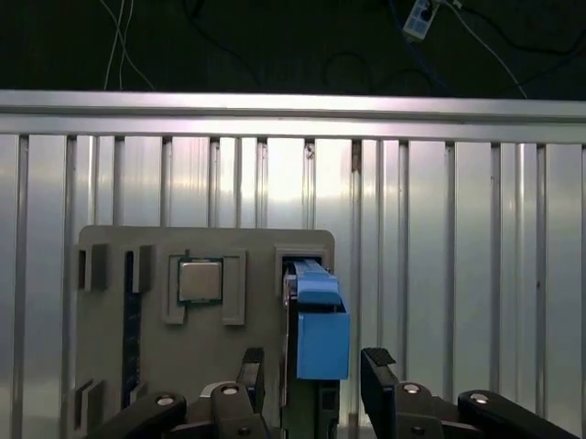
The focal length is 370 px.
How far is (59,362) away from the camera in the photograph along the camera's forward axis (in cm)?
29.9

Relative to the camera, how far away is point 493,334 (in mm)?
308

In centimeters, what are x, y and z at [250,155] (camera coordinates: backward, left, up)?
(-30.7, 3.4, 5.7)

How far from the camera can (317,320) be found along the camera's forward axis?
5.64 inches

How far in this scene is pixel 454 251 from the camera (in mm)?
308

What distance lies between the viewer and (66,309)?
11.88 inches

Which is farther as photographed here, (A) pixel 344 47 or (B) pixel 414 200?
(A) pixel 344 47

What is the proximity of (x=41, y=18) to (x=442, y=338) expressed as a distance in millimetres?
1451

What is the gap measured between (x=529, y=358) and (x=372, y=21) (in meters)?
1.132

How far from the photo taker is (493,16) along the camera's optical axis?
1.165m

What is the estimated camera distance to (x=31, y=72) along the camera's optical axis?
3.730 ft

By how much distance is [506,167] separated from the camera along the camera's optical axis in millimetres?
311

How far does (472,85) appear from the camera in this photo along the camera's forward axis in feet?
3.815

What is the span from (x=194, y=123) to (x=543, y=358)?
1.184 feet

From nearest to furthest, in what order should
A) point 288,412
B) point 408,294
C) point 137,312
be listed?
point 288,412 < point 137,312 < point 408,294

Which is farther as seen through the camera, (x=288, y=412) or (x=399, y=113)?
(x=399, y=113)

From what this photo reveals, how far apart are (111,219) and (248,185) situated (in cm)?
11.8

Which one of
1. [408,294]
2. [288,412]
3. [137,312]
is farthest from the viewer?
[408,294]

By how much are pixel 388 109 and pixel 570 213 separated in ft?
0.599

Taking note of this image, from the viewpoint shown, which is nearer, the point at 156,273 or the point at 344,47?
the point at 156,273

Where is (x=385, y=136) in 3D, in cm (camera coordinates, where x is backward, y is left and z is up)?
(-30.9, -8.0, 7.4)

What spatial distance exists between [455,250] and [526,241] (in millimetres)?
63

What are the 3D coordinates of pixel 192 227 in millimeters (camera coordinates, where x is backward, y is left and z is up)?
(-296, 80, -3)
